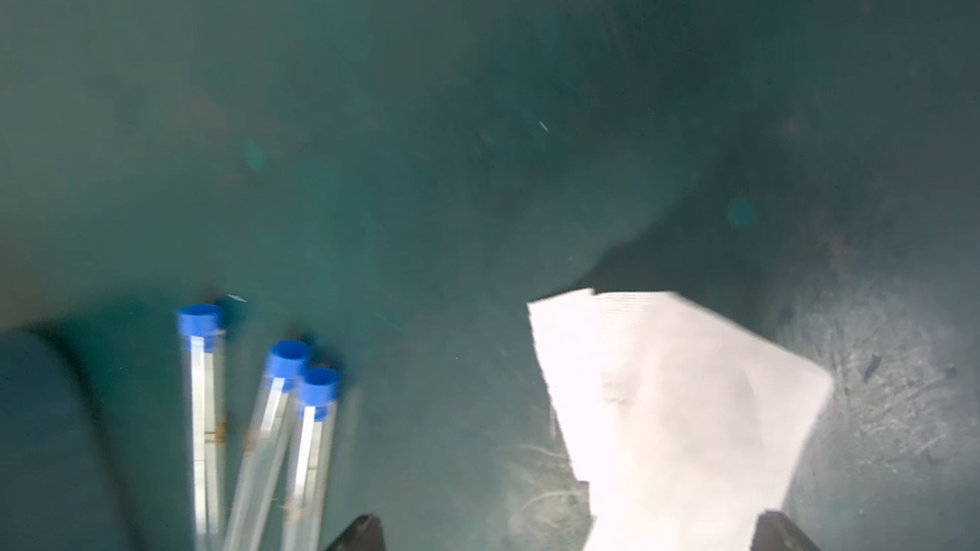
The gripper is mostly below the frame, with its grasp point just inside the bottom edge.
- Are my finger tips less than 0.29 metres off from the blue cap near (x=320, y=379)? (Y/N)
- Y
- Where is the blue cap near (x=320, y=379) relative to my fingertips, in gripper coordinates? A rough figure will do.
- 11 centimetres left, 5 centimetres down, 12 centimetres forward
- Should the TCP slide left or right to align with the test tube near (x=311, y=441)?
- left
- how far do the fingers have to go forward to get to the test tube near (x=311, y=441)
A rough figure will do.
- 12 centimetres
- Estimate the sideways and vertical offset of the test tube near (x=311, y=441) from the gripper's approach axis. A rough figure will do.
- 13 centimetres left, 9 centimetres down
